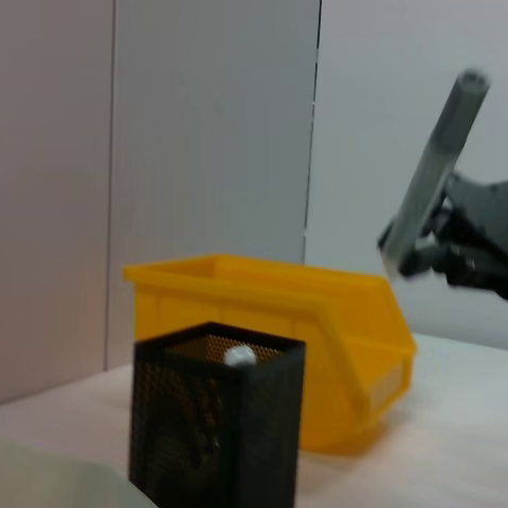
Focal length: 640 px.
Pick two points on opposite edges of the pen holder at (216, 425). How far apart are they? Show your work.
Physical size ≈ 9.5 cm
Edges: (132, 412), (299, 421)
Size in the image = sqrt((299 - 132)^2 + (421 - 412)^2) = 167 px
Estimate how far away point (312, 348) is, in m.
0.471
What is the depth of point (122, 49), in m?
0.616
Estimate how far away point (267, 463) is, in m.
0.356
